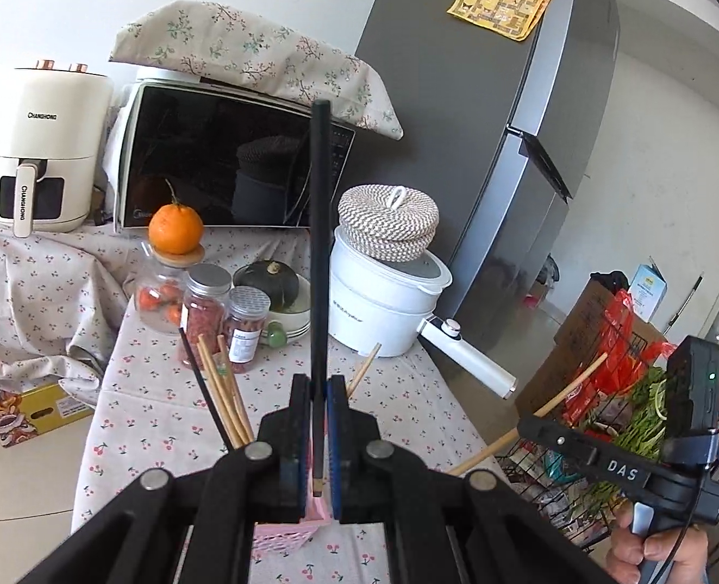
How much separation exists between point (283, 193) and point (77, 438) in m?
0.695

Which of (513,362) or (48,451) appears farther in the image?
(513,362)

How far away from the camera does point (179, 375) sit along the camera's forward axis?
0.403 metres

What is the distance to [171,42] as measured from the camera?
0.988 ft

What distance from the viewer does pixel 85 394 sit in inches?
18.35

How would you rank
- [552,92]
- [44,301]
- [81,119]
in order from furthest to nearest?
[552,92] > [44,301] > [81,119]

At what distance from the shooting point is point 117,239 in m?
0.466

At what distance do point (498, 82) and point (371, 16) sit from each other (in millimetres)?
494

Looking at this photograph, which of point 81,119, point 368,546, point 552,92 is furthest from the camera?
point 552,92

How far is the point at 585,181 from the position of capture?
2252 millimetres

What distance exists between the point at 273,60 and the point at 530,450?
874 millimetres

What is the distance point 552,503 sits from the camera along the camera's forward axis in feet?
1.399

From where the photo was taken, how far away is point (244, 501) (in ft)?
0.191

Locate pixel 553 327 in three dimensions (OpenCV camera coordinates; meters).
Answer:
(1.588, 0.270, 2.380)

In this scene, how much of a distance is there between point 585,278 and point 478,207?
2.352 metres

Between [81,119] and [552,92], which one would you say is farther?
[552,92]

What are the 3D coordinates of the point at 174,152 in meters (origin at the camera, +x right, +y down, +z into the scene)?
(-0.286, -0.226, 0.437)

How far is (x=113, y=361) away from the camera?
365 millimetres

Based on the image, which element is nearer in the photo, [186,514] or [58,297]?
[186,514]

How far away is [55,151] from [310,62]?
0.456 meters

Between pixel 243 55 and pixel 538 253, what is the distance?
1.134m

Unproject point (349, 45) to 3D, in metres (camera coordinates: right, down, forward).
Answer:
(-0.005, -0.762, 0.830)

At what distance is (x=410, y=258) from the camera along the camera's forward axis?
541 millimetres
